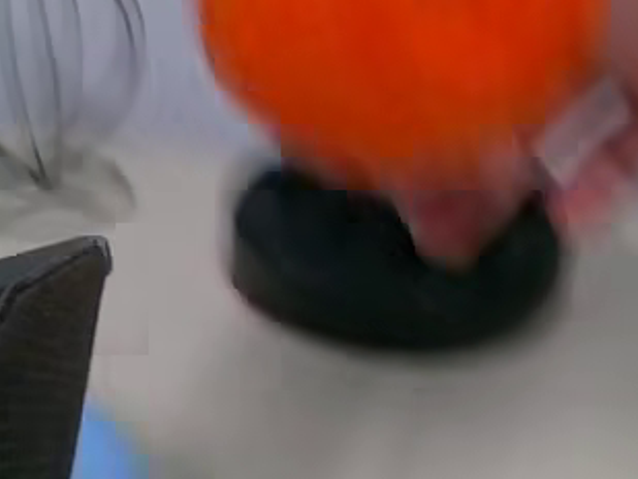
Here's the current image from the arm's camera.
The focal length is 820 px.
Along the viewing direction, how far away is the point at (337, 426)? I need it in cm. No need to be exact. approx. 34 centimetres
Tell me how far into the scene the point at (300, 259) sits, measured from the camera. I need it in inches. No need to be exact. approx. 16 inches
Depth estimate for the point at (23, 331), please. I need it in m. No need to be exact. approx. 0.07 metres
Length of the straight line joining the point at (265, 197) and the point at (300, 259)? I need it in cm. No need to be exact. approx. 5 centimetres
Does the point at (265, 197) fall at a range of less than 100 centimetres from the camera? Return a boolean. true
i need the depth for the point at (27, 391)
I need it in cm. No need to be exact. approx. 7 centimetres
